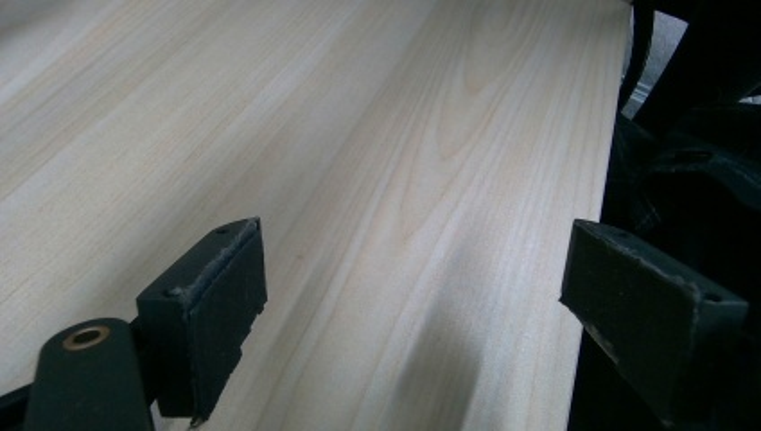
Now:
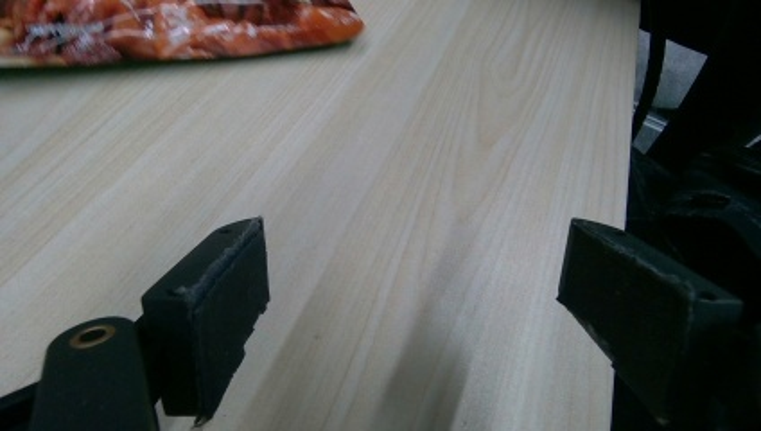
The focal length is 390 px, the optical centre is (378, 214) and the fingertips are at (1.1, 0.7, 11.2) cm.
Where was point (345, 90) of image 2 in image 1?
[336, 35]
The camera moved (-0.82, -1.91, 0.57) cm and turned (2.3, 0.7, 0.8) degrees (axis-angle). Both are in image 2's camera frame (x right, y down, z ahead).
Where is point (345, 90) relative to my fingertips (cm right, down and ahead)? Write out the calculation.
Match in image 1: (336, 35)
Lens distortion: small
Without the rotation = (336, 35) rotated by (-2.3, -0.7, -0.8) degrees = (330, 54)
Parallax in y = 54 - 90 = -36 px
Pixels from centre = 54 - 214 = -160 px
Depth = (focal length * move down - pixels from centre * move ahead) / parallax = (390 * (-1.91) - (-160) * 0.57) / (-36) = (-744.9 - (-91.2)) / (-36) = -653.7 / (-36) = 18.2 cm
Right of the camera = (x - centre x) * depth / focal length = (345 - 378) * 18.2 / 390 = -1.5 cm
Down from the camera = (y - centre y) * depth / focal length = (90 - 214) * 18.2 / 390 = -5.8 cm
Offset = (right, down, depth) - fingertips = (-1.5, -5.8, 18.2) - (1.1, 0.7, 11.2) = (-2.6, -6.5, 7.0) cm
Would the fingertips close on that exact spot? no
